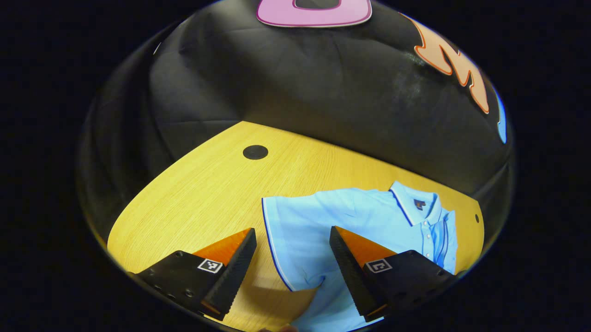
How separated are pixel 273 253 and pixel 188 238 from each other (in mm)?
107

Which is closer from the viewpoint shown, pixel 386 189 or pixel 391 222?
pixel 391 222

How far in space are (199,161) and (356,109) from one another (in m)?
0.333

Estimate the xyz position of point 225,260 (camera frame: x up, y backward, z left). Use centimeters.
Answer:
(-7.6, -7.8, 5.1)

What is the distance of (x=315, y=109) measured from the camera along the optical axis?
0.298 metres

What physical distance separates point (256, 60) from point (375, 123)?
30.7 centimetres

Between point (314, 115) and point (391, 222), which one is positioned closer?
point (391, 222)

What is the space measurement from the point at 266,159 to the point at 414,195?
1.055 ft

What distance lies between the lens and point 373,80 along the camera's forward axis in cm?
20.6

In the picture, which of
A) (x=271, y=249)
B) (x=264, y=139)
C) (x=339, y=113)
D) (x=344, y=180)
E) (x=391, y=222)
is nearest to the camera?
(x=271, y=249)

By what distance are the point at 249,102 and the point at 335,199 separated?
0.325 metres

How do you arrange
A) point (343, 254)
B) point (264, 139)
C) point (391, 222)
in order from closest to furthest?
1. point (343, 254)
2. point (391, 222)
3. point (264, 139)

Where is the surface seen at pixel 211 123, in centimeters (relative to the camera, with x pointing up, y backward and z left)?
(15.1, -37.3, 25.2)

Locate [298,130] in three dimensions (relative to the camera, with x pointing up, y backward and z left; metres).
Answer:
(0.106, -0.356, -0.009)

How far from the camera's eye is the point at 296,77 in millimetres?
252

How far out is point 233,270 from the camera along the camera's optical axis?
0.235 feet

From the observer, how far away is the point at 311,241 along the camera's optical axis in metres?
0.155

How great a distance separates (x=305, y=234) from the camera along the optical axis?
0.162m

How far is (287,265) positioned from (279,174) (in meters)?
0.158

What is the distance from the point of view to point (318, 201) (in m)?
0.206

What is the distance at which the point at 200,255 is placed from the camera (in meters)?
0.075

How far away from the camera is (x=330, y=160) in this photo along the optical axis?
0.294m

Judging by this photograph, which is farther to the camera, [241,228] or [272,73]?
[272,73]
